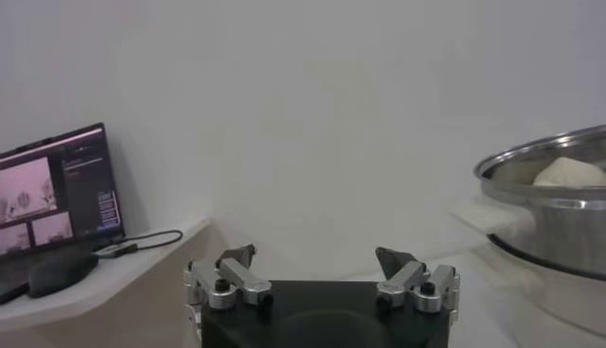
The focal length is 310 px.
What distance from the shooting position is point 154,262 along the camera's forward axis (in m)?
0.46

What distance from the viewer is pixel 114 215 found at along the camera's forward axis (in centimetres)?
66.6

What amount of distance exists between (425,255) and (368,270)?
119 millimetres

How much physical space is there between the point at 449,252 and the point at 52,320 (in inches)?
25.15

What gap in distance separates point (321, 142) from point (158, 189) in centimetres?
37.6

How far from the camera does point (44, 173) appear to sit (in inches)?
27.24

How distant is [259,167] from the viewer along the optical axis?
25.80 inches

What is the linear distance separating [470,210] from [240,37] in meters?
0.54

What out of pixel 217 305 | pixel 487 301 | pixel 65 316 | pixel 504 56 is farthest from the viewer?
pixel 504 56

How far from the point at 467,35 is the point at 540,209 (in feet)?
1.43

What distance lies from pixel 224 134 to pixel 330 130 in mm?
223

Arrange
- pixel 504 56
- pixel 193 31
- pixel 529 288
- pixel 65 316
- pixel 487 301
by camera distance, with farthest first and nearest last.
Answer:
pixel 193 31
pixel 504 56
pixel 487 301
pixel 65 316
pixel 529 288

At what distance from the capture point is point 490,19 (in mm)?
561

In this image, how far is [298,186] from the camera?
649mm

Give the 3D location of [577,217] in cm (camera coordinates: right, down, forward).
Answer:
(20.8, 3.2, 23.5)

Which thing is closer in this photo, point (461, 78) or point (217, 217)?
point (461, 78)

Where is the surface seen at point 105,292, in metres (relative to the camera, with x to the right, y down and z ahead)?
(-0.236, 0.139, 0.366)

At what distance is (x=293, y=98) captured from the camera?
0.63 meters

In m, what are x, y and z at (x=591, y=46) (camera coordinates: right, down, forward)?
(0.496, -0.222, 0.535)

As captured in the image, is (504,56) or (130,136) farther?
(130,136)

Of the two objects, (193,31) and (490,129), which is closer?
(490,129)

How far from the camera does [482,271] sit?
0.33 m

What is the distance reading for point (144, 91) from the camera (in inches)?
26.43
